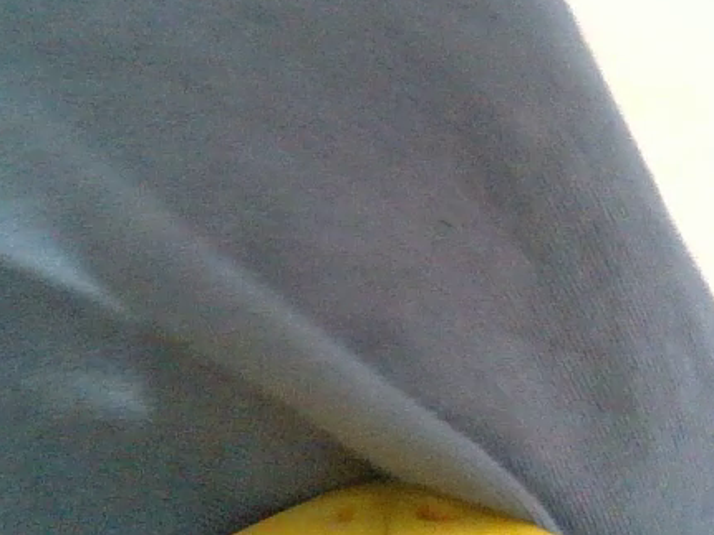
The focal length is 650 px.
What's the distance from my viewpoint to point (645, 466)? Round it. 0.09 m
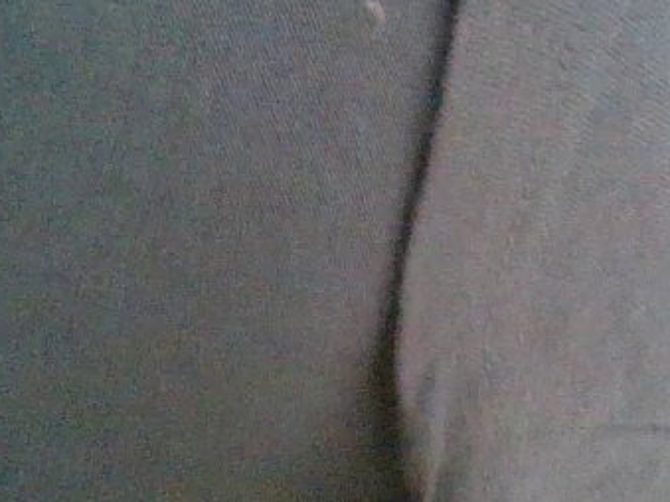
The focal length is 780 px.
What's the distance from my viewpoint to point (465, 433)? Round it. 0.10 m
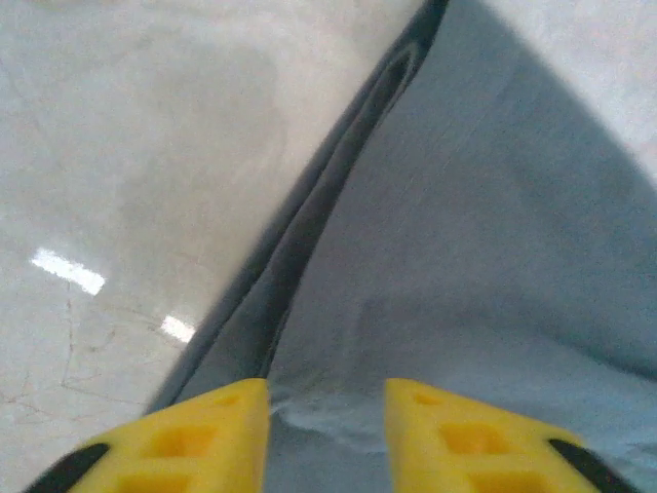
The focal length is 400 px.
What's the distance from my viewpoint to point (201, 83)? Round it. 0.10 m
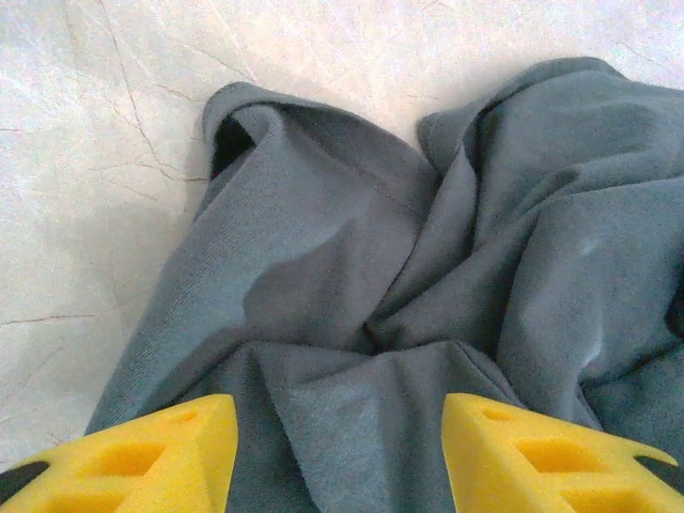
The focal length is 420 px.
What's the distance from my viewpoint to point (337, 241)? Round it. 0.13 m
